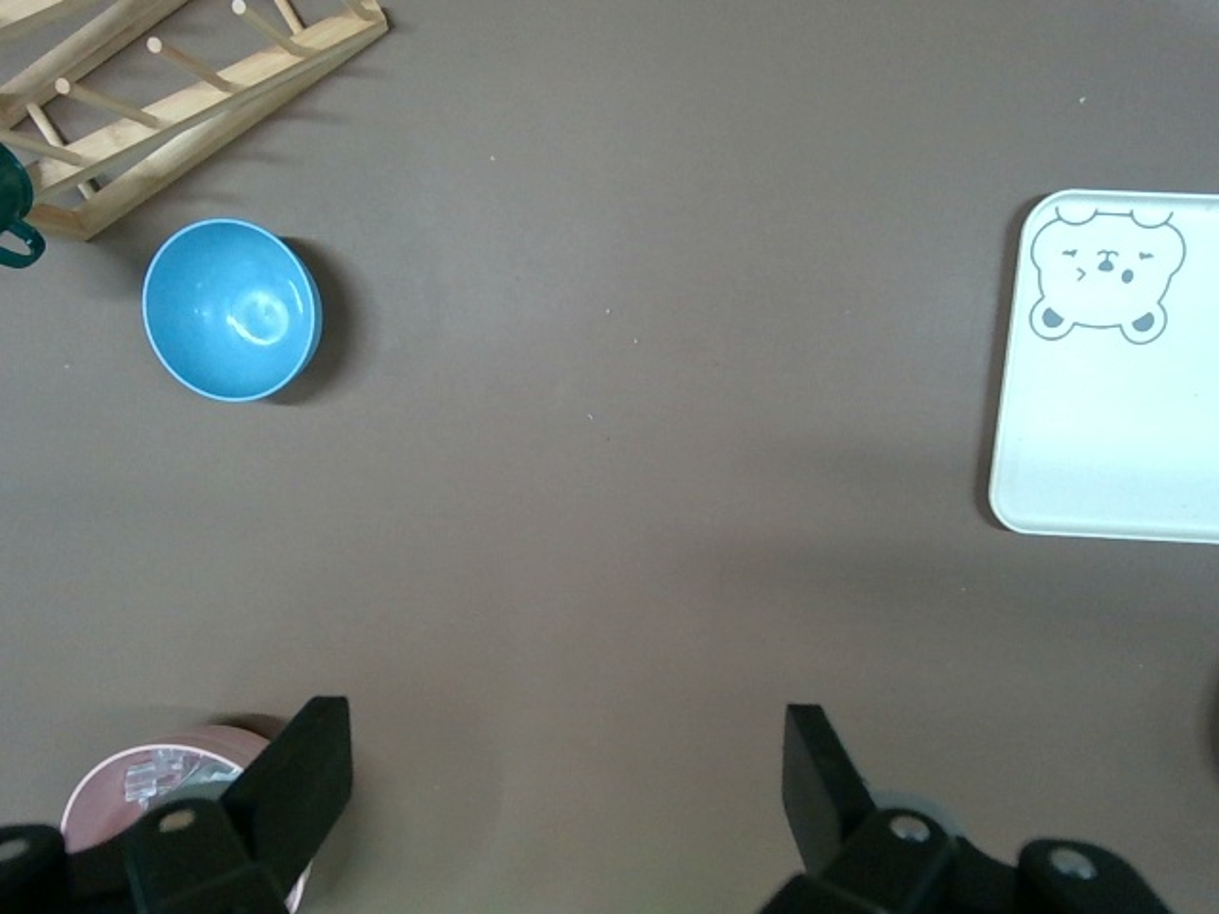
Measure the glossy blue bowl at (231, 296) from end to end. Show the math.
Actual size ≈ 13.5 cm
Edge pixels: (169, 371), (290, 250)
Size in pixels = √((290 − 169)² + (371 − 250)²) = 171 px
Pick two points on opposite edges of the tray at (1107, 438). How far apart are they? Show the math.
Actual size ≈ 27.1 cm
Edge pixels: (1104, 191), (1104, 536)
Size in pixels = 536 − 191 = 345 px
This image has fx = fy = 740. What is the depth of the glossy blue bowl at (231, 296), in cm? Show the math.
Depth = focal length × actual size ÷ size in pixels = 740 × 13.5 ÷ 171 = 58.4 cm
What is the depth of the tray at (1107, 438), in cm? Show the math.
Depth = focal length × actual size ÷ size in pixels = 740 × 27.1 ÷ 345 = 58.1 cm
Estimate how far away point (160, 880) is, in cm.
9.0
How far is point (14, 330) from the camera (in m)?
0.618
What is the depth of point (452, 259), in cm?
59.2
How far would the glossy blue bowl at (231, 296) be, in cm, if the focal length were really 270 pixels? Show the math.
Depth = focal length × actual size ÷ size in pixels = 270 × 13.5 ÷ 171 = 21.3 cm
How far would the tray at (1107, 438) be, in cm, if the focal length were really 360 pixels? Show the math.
Depth = focal length × actual size ÷ size in pixels = 360 × 27.1 ÷ 345 = 28.3 cm
